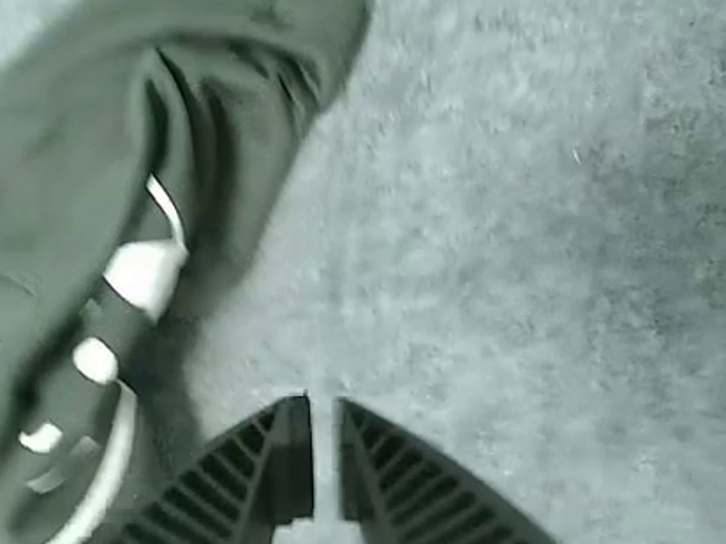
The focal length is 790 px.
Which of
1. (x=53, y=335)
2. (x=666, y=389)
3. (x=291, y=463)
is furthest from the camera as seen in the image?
(x=666, y=389)

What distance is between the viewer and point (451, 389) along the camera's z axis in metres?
0.25

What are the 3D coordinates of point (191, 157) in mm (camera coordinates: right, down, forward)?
(-52, -34, 240)

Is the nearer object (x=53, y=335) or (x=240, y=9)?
(x=53, y=335)

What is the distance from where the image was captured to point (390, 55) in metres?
0.26

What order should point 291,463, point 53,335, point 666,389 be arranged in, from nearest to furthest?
point 291,463, point 53,335, point 666,389

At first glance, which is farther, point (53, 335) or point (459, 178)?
point (459, 178)

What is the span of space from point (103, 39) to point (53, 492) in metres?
0.14

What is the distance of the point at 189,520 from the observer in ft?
0.33

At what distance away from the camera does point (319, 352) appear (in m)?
0.26

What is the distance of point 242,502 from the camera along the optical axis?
0.345 ft

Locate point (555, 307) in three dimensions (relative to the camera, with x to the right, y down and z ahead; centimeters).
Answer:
(6.0, 1.1, 24.6)

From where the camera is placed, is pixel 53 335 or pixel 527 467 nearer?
pixel 53 335

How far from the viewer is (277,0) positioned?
0.845 feet

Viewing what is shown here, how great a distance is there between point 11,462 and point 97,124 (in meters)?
0.12

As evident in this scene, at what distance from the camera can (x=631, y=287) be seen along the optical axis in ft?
0.80

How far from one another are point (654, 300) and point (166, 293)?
0.479 feet

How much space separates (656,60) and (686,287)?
0.07 metres

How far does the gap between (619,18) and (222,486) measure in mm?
202

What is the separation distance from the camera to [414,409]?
0.825 ft

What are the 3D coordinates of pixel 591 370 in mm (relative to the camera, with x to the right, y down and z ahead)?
(69, 30, 243)

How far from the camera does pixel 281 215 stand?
26.5cm

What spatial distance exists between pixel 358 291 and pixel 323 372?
29 millimetres
